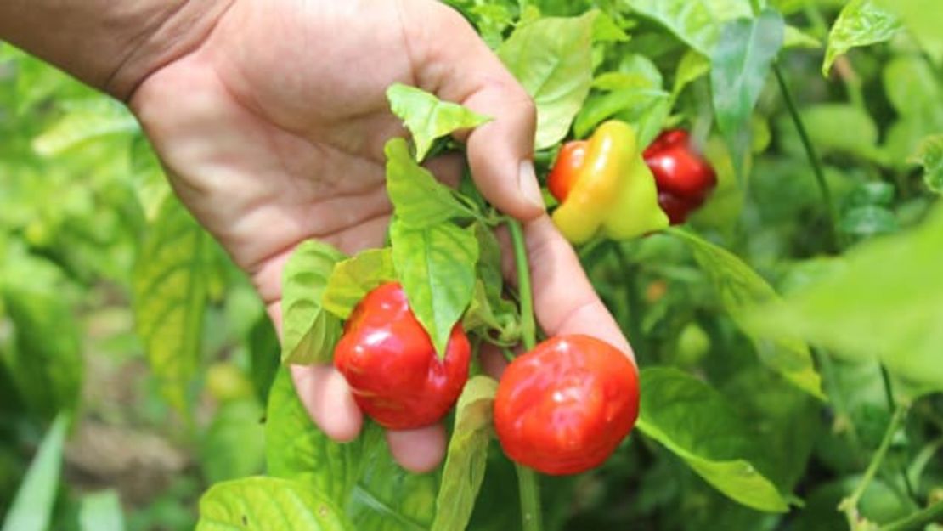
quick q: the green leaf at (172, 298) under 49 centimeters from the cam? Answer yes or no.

No

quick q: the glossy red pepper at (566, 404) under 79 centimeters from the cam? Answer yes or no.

Yes

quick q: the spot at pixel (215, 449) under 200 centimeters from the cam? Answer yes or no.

Yes

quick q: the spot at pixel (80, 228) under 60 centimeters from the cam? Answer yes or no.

No

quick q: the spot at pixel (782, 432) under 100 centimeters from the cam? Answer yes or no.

Yes

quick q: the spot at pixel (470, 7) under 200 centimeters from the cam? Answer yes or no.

Yes

